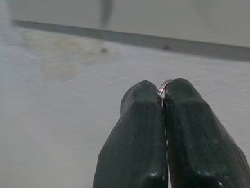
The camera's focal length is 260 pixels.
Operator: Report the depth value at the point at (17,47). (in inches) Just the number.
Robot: 9.4
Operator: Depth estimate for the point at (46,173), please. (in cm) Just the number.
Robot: 32.6
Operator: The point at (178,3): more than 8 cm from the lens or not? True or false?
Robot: true
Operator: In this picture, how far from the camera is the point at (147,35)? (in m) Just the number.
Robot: 0.185
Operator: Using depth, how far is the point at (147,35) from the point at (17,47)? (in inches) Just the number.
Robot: 5.0
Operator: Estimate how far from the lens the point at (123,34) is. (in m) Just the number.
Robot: 0.191
